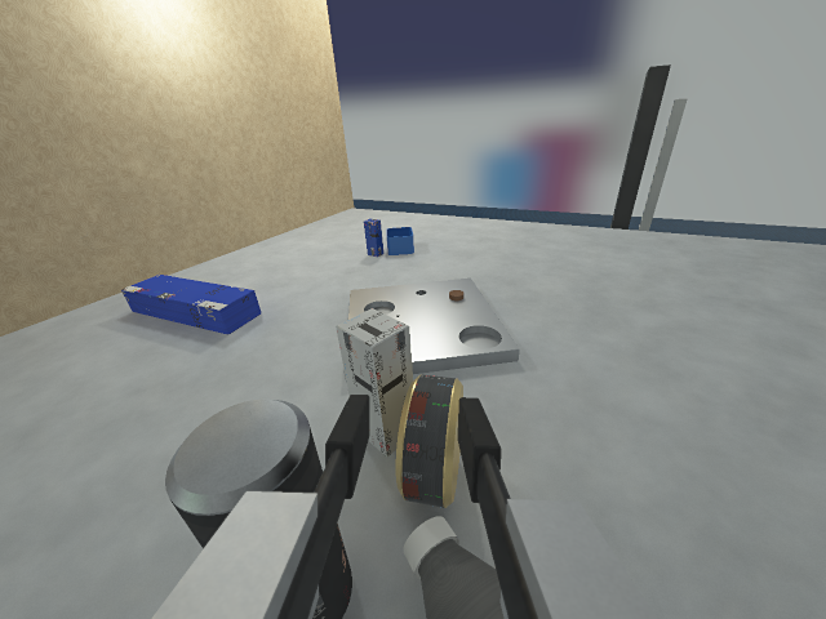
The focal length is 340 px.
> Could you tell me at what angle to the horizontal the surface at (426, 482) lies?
roughly 78°
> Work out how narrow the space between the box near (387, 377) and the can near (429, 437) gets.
roughly 0.5cm
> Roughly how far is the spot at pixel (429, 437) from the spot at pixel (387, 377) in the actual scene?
roughly 5.8cm
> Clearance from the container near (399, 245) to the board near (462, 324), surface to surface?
roughly 18.1cm
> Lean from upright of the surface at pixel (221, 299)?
roughly 89°
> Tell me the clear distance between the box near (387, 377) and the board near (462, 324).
roughly 4.5cm
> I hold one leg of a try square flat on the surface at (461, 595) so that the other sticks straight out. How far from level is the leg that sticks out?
roughly 65°
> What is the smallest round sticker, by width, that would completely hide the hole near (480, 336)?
roughly 4.9cm
